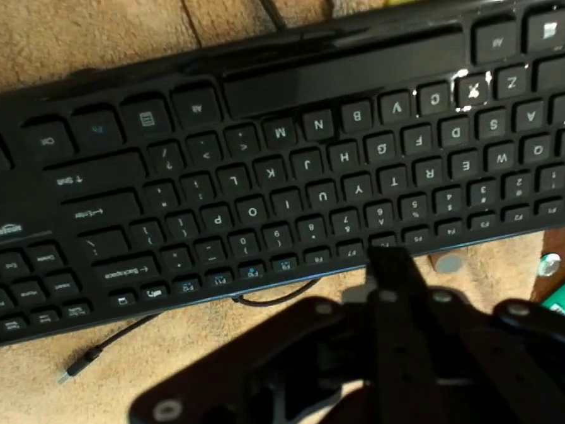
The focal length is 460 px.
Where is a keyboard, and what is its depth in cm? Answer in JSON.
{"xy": [151, 186], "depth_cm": 23.3}
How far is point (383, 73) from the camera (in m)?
0.215
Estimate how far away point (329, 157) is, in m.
0.234
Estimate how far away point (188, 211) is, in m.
0.244
